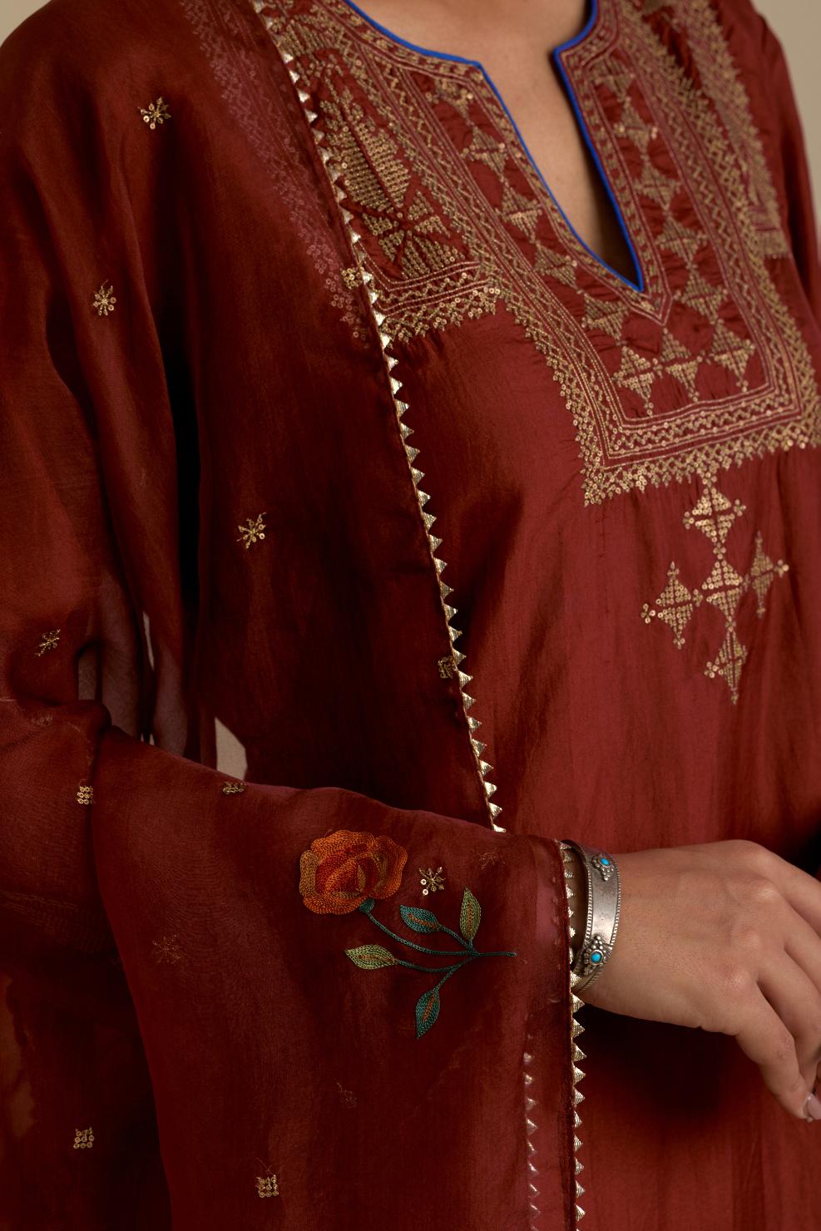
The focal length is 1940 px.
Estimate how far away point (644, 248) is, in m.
0.969
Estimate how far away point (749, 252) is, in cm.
101.8
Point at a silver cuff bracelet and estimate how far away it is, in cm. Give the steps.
Position in the image: (595, 912)
Endpoints: (587, 986), (598, 849)
Apparent span = √((598 − 587)² + (986 − 849)²) = 137 px
Actual span ≈ 5.8 cm
Distance = focal length × actual span / apparent span = 1940 × 5.8 / 137 = 82.1 cm
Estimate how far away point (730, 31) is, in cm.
110.5
